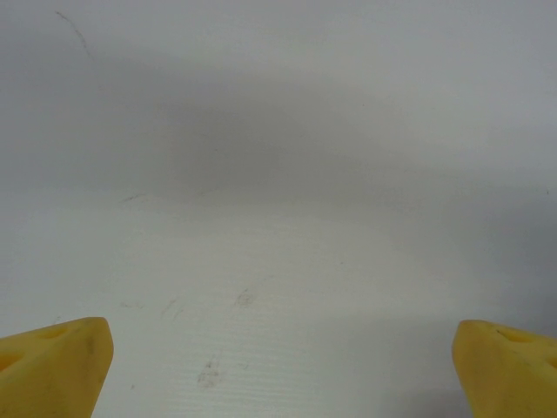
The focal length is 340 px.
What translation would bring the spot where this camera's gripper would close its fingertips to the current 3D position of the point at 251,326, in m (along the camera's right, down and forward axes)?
(-0.018, 0.042, 0.131)

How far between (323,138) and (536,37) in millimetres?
265

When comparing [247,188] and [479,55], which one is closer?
[247,188]

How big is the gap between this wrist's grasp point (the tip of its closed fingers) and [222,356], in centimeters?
14.1

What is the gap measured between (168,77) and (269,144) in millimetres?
88

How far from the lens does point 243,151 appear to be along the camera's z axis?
0.25 metres

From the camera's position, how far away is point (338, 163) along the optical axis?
0.26m

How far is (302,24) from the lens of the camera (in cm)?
28.3

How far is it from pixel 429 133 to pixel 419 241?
9.4 centimetres

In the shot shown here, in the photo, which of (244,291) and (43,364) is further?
(244,291)

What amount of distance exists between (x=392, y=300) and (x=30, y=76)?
11.63 inches

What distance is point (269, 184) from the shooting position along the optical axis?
0.25m

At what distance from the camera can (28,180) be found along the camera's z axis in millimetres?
213

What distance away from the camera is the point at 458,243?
27.1cm

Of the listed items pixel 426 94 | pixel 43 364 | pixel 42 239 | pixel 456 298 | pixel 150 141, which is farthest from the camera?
pixel 426 94

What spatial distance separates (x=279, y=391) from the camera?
0.22 metres

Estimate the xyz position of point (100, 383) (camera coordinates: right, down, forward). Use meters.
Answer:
(-0.048, 0.048, 0.092)

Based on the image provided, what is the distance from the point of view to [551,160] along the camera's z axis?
12.26 inches

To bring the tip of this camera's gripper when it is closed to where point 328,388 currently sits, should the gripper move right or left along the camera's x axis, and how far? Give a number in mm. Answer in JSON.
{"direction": "right", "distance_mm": 33}

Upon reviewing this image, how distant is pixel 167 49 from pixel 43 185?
12.9 cm

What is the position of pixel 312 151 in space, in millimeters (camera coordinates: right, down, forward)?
(28, -44, 260)

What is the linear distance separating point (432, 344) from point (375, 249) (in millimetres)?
80

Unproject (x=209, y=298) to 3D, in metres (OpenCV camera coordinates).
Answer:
(-0.043, 0.058, 0.222)

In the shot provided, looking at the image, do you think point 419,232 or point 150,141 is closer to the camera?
point 150,141

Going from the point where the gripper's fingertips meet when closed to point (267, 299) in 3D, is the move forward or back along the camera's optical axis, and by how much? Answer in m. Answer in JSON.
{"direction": "forward", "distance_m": 0.137}

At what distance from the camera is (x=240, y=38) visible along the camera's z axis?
26.8cm

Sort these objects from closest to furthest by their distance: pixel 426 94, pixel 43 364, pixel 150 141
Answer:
pixel 43 364 < pixel 150 141 < pixel 426 94
